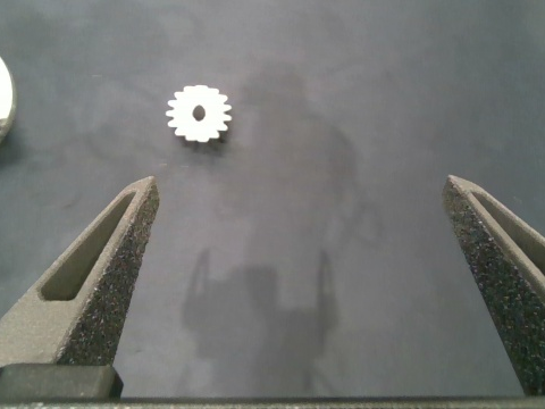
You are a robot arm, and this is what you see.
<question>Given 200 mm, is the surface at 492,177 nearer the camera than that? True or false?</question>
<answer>False.</answer>
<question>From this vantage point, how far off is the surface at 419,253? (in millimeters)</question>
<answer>~344 mm.</answer>
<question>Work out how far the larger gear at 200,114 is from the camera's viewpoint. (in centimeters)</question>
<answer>~32.4 cm.</answer>
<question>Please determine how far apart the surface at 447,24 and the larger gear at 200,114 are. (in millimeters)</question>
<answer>~276 mm.</answer>
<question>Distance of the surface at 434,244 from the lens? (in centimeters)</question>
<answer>~34.6 cm.</answer>
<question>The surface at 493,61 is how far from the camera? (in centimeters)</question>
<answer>~38.3 cm.</answer>
